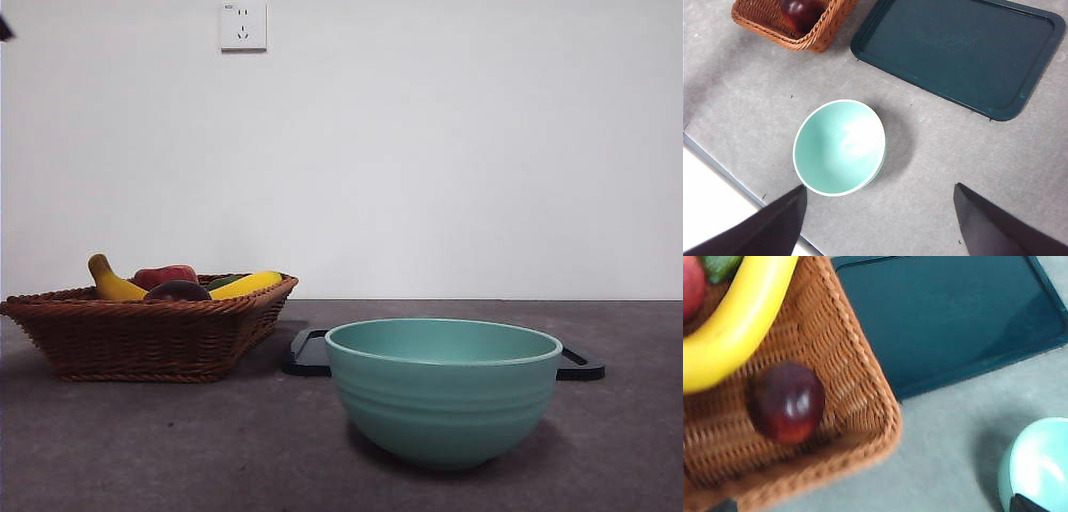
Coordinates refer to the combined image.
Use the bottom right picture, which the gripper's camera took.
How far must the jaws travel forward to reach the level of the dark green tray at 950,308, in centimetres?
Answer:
About 37.8cm along the axis.
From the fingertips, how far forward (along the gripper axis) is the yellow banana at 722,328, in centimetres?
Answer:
Close to 23.4cm.
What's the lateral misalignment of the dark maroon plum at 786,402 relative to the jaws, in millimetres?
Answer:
It's 65mm to the left.
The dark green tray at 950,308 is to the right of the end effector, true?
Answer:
yep
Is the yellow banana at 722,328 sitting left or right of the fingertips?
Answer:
The yellow banana at 722,328? left.
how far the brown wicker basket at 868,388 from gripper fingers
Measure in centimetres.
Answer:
About 23.9cm.
